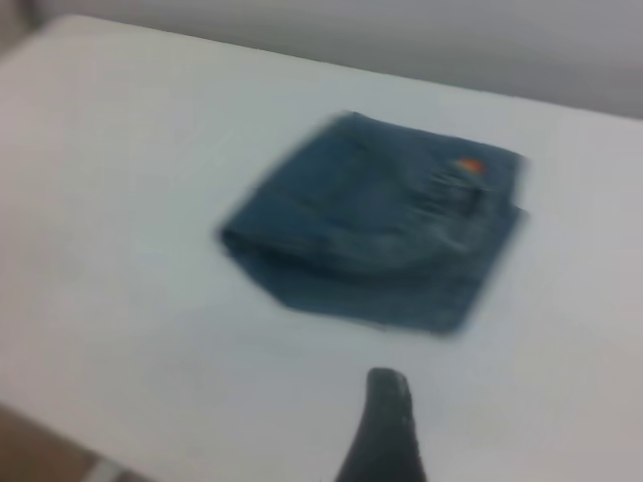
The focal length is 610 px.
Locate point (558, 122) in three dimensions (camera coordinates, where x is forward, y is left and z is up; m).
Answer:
(0.732, -0.287, 0.148)

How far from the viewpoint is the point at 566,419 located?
49.5cm

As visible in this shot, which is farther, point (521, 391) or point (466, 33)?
point (466, 33)

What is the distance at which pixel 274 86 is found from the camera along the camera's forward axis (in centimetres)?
84.6

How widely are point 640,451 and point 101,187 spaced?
2.040 ft

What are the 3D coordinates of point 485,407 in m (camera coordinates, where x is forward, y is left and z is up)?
(0.510, -0.141, -0.134)

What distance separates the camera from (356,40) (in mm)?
891

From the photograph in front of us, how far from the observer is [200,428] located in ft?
1.73

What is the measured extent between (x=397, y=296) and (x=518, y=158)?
23.5 cm

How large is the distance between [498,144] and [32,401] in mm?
562

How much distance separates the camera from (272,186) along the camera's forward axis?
2.261ft

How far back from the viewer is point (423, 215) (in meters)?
0.62

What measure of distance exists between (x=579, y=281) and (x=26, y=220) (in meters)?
0.61

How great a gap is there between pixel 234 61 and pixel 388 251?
0.45m

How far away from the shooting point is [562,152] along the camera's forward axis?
0.70 meters

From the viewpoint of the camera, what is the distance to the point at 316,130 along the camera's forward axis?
30.31 inches

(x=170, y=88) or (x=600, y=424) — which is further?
(x=170, y=88)

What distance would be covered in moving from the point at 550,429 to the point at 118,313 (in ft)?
1.35

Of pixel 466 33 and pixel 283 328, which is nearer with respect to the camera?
pixel 283 328

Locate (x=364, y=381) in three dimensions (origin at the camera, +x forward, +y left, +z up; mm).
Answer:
(537, -42, -119)

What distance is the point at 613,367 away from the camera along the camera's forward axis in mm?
520
